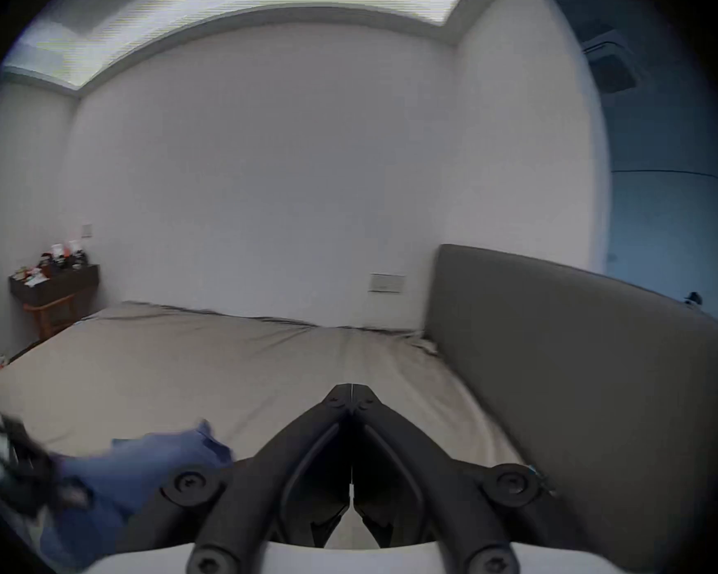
closer one? pixel (x=293, y=450) / pixel (x=166, y=353)
Answer:
It looks like pixel (x=293, y=450) is nearer.
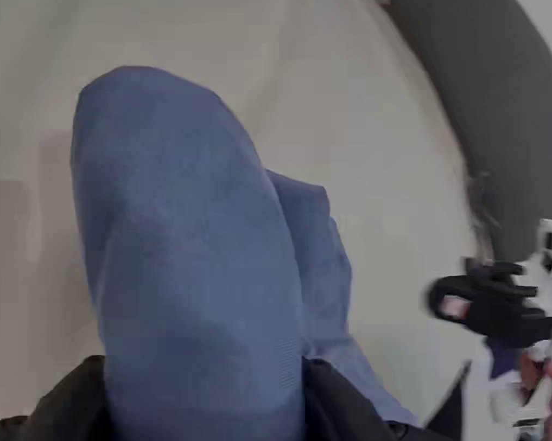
closer one? pixel (x=27, y=39) / pixel (x=445, y=369)
Answer:
It looks like pixel (x=27, y=39) is nearer.
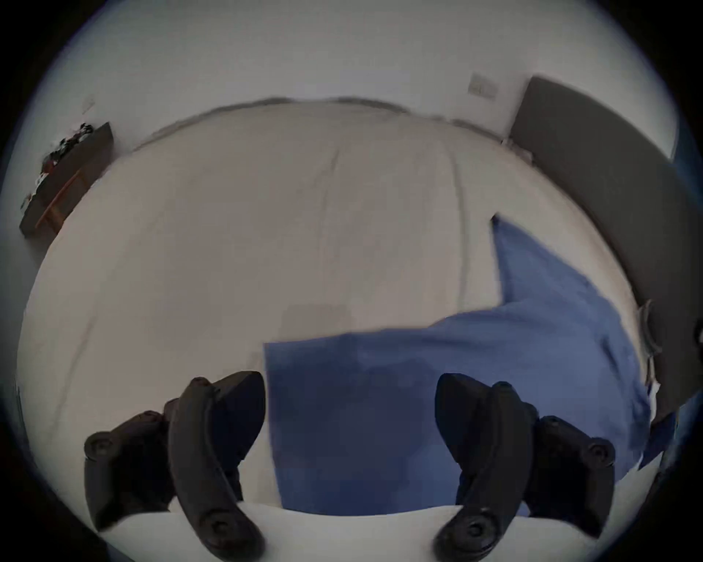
closer one? pixel (x=321, y=102) / pixel (x=256, y=338)
Answer:
It looks like pixel (x=256, y=338) is nearer.
